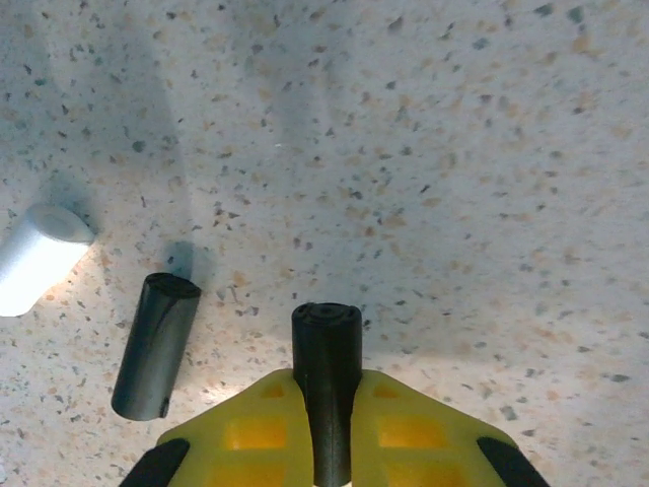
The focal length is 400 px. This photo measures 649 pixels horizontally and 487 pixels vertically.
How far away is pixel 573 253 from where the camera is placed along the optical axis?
95 mm

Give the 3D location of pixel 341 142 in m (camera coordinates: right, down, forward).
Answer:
(0.004, -0.026, 0.098)

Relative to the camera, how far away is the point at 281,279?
0.107m

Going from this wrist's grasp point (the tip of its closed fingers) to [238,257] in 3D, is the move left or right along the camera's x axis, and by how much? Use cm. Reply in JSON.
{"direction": "left", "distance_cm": 2.5}

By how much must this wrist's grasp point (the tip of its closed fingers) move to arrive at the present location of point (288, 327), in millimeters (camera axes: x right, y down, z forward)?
(-12, -13, 16)

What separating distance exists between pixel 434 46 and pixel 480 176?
0.032 metres

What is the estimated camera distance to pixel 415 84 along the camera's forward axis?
0.093 m

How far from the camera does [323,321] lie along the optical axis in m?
0.081

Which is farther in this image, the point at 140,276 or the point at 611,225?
the point at 140,276

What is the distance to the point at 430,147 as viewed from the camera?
0.311 ft

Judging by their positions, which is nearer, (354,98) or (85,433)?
(354,98)

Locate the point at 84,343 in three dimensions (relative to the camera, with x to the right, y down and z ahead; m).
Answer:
(-0.073, 0.029, 0.120)

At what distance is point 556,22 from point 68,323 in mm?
151

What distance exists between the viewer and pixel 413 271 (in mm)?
101

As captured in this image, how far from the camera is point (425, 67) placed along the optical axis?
9.2 centimetres

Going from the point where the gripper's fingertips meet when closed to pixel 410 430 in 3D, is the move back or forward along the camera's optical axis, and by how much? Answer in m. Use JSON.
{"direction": "back", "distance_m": 0.022}

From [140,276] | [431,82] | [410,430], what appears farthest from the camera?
[140,276]

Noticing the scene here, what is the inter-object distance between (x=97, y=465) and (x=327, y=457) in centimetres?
9.0

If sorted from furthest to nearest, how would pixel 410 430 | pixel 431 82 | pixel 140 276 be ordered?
1. pixel 140 276
2. pixel 431 82
3. pixel 410 430

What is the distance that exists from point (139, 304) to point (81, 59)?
0.217ft

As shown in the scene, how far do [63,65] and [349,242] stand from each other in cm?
8.9

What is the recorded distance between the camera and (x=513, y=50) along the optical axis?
8.8 centimetres

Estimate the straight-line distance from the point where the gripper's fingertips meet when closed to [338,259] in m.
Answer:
0.033

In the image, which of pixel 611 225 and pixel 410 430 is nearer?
pixel 410 430

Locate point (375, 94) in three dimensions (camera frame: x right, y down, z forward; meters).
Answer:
(0.012, -0.036, 0.094)

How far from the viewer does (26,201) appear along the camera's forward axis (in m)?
0.113
